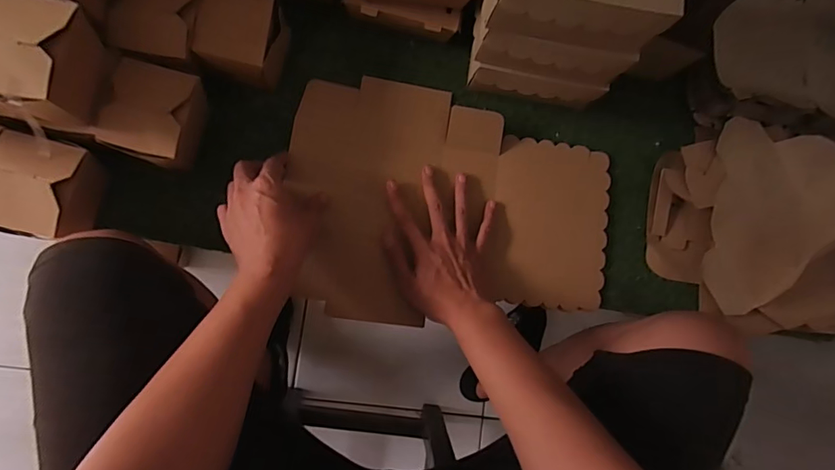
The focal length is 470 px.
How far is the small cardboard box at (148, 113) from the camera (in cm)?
52.4
